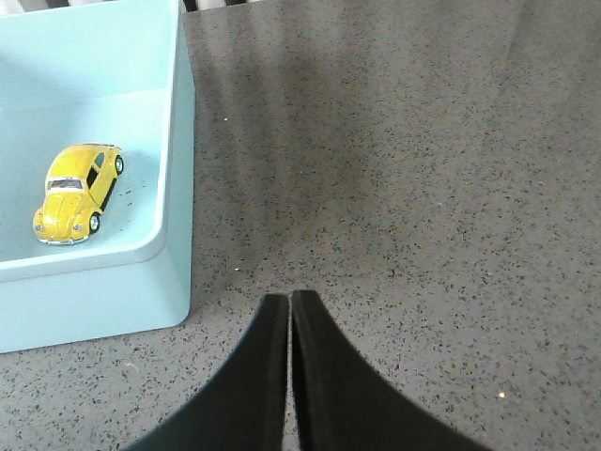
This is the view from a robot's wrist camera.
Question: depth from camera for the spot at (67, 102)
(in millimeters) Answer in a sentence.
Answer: The camera sees the spot at (67, 102) at a depth of 506 millimeters.

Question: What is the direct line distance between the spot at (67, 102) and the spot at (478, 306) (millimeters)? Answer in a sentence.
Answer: The estimated distance from the spot at (478, 306) to the spot at (67, 102) is 459 millimeters.

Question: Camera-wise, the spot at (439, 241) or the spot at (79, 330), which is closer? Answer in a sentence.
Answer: In the depth comparison of the spot at (439, 241) and the spot at (79, 330), the closer one is the spot at (79, 330).

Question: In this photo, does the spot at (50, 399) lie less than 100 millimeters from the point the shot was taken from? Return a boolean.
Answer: False

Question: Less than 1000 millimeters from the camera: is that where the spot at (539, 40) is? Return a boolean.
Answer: True

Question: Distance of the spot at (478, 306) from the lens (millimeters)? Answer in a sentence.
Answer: The spot at (478, 306) appears at a camera distance of 314 millimeters.

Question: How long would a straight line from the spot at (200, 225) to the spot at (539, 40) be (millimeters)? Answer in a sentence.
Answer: A string stretched from the spot at (200, 225) to the spot at (539, 40) would measure 433 millimeters.

